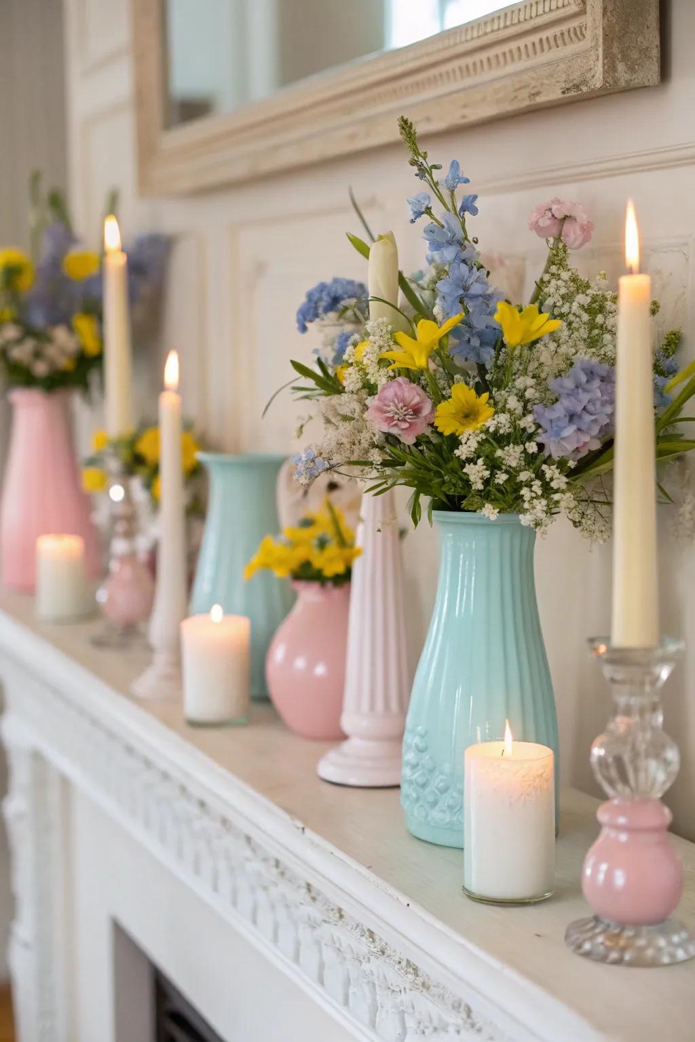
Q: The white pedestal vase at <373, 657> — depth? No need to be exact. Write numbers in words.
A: Five feet
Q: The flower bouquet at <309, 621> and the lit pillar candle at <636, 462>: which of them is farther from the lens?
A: The flower bouquet
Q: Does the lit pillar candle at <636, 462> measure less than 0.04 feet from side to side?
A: No
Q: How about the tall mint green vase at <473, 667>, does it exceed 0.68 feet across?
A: No
